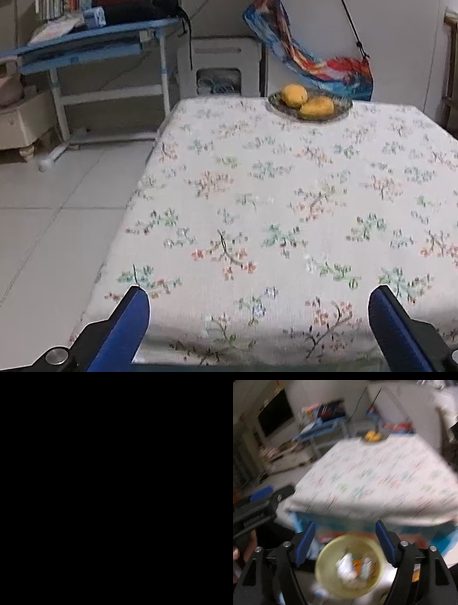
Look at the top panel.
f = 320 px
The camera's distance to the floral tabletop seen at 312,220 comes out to 0.30 m.
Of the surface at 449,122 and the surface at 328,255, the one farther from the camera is the surface at 449,122.
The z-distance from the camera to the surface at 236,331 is 0.20 m.
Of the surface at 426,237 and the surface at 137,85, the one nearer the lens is the surface at 426,237.
